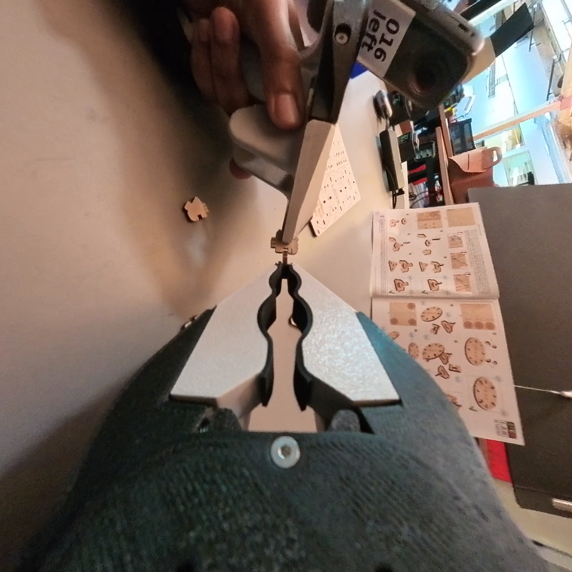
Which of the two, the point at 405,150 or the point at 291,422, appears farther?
the point at 405,150

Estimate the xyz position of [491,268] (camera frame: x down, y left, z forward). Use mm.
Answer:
(-26, -306, 357)

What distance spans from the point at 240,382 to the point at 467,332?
0.38 meters

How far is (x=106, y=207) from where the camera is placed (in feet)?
0.40

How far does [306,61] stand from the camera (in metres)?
0.14

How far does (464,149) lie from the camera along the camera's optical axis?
103.88 inches

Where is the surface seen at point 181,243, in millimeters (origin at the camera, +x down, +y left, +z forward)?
(-27, 65, 151)

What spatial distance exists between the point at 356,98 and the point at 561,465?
630 millimetres

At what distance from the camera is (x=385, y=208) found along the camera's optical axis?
52.8 cm

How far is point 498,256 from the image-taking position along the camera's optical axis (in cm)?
37.8

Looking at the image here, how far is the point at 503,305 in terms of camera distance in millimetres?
351

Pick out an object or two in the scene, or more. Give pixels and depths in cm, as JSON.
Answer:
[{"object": "punched wooden sheet", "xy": [335, 192], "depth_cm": 33.1}, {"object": "plate", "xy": [276, 244], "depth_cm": 14.2}, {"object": "white printed label", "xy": [382, 37], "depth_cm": 16.3}, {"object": "table", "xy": [77, 154], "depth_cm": 11.5}]

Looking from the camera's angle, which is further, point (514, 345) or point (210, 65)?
point (514, 345)

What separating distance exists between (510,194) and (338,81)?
0.47 meters

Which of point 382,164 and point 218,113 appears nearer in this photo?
point 218,113

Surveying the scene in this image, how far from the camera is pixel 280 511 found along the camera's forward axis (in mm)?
42

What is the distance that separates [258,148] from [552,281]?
46.2 centimetres

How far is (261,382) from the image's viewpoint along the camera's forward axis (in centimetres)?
7.0
